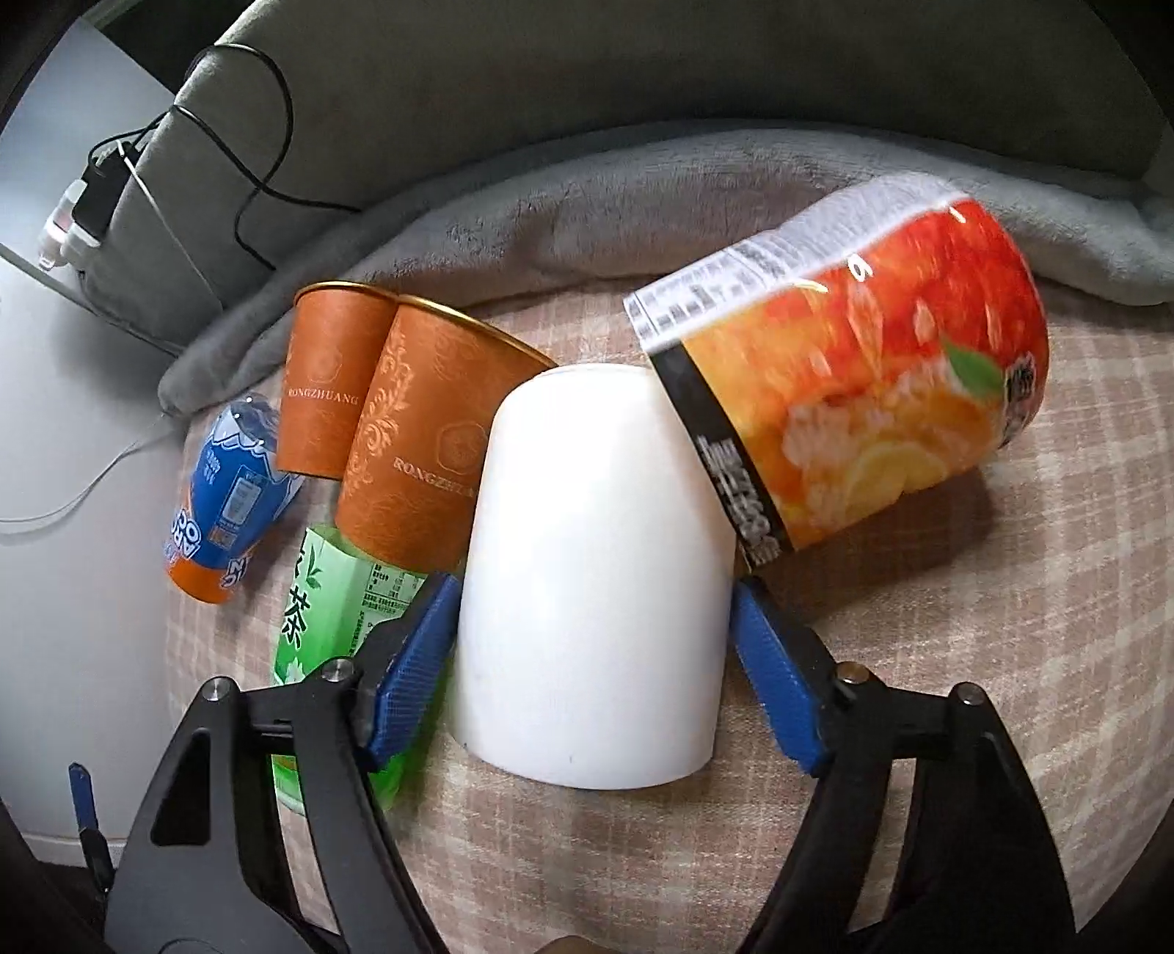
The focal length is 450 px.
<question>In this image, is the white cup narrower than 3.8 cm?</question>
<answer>no</answer>
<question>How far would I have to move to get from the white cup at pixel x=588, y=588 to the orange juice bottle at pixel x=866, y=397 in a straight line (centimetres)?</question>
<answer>6.9 cm</answer>
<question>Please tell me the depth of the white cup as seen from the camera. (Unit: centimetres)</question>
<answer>8.9 cm</answer>
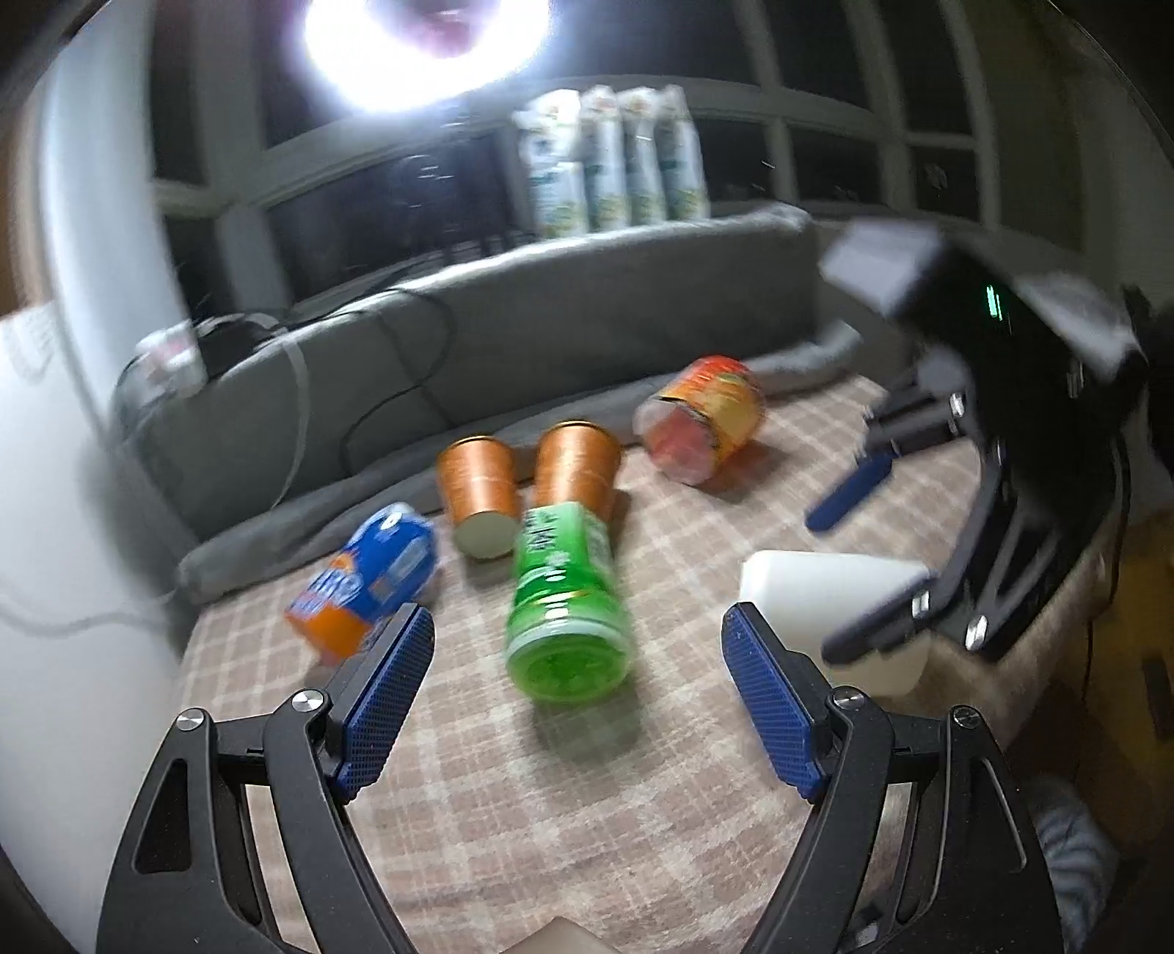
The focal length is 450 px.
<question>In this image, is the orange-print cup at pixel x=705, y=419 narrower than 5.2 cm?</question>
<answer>no</answer>
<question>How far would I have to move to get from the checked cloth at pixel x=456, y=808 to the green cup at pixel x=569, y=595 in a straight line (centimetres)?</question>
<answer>13.4 cm</answer>
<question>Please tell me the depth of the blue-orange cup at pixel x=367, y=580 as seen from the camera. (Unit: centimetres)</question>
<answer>27.5 cm</answer>
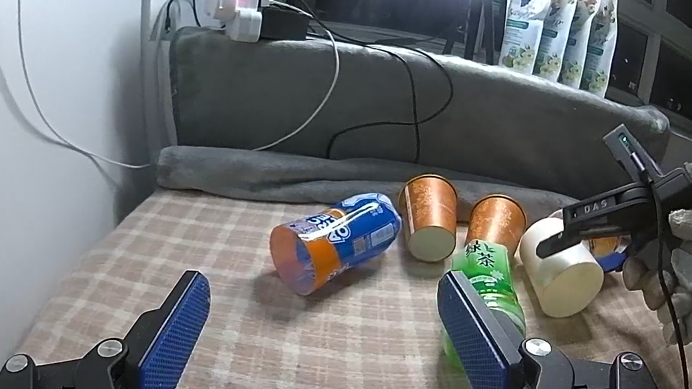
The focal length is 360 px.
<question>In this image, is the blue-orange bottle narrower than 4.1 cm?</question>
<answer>no</answer>
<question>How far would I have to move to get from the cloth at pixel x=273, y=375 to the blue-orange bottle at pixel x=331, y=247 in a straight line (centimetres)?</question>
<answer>11.8 cm</answer>
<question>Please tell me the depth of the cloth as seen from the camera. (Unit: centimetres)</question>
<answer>23.1 cm</answer>
